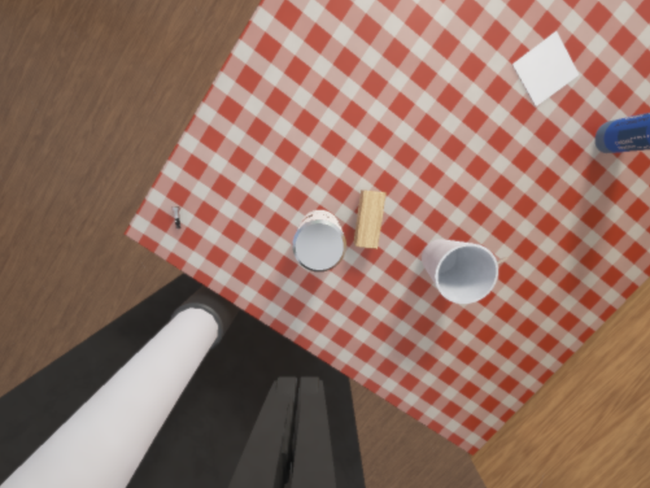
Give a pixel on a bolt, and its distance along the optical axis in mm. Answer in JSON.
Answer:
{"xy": [177, 216], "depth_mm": 455}

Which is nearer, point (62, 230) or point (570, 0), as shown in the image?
point (570, 0)

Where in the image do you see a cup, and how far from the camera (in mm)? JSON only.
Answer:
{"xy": [461, 269], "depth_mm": 467}

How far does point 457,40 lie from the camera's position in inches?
16.50

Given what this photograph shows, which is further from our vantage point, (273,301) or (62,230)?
(62,230)

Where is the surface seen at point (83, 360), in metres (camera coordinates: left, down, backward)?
(0.495, 0.237, -0.596)

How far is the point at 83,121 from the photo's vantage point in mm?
1038

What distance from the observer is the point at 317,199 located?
0.46 meters

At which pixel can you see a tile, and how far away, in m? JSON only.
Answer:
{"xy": [545, 69], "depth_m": 0.427}

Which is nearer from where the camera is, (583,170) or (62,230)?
(583,170)

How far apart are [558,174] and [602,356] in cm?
31.7

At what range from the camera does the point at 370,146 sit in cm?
44.8

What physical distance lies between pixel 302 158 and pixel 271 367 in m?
0.74

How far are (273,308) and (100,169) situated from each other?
101.4cm

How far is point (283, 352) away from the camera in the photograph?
1065 millimetres

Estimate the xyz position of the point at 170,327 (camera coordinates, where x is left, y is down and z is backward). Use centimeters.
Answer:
(21.9, 11.8, -41.2)

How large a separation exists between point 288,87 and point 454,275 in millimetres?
384

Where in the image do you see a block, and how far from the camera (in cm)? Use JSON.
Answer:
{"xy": [369, 218], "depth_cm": 43.8}

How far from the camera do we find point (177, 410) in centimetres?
63.0

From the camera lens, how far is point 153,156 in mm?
1069

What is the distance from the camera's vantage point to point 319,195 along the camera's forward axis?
18.19 inches

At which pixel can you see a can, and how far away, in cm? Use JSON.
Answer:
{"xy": [319, 242], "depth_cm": 35.3}
